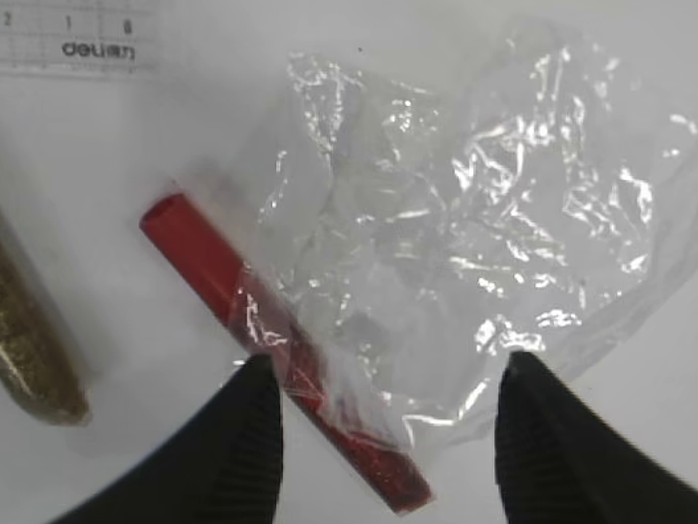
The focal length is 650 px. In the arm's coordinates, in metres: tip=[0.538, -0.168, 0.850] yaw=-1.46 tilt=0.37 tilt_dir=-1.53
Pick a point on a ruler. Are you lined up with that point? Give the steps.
Ruler: at (54, 8)
Going straight down, the gripper lands at: (298, 234)
Error right in the picture ≈ -0.046 m
Error up in the picture ≈ 0.060 m
Picture right, in the arm's axes = (cos(yaw), sin(yaw)) = (cos(-1.46), sin(-1.46)) = (0.111, -0.994)
Picture up, in the arm's axes = (-sin(yaw), cos(yaw)) = (0.994, 0.111)
Move = error right · picture right + error up · picture up = -0.046 · (0.111, -0.994) + 0.060 · (0.994, 0.111) = (0.055, 0.052) m
Target = tip + move = (0.538, -0.168) + (0.055, 0.052) = (0.593, -0.116) m
Distance to move = √(0.055² + 0.052²) = 0.076 m
Lined up (within 0.02 m)? 0.076 ≥ 0.02, so no
